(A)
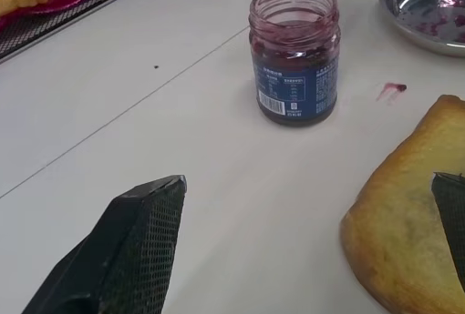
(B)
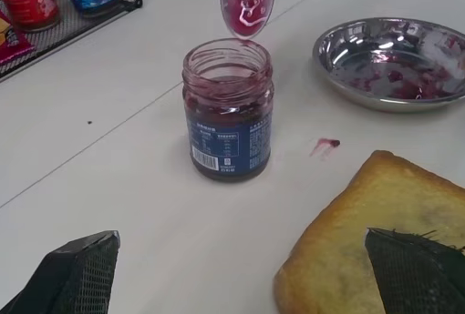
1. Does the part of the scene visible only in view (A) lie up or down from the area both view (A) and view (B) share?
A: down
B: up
A
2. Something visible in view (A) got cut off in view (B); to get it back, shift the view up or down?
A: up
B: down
B
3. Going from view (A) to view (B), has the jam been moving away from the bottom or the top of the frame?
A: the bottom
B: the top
B
